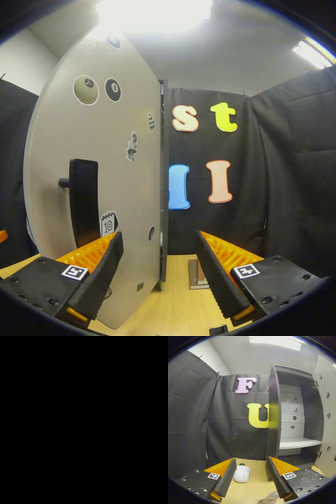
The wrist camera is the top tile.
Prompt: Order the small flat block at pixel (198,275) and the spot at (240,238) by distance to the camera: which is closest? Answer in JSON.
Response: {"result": "small flat block at pixel (198,275)"}

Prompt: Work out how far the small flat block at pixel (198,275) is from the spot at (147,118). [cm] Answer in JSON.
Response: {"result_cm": 69.3}

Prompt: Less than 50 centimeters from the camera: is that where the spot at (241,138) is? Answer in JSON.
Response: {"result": false}

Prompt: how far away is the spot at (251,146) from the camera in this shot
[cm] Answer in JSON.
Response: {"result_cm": 83.1}

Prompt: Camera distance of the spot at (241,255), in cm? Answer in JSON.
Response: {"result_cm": 8.5}

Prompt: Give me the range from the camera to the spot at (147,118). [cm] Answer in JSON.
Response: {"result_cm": 33.3}

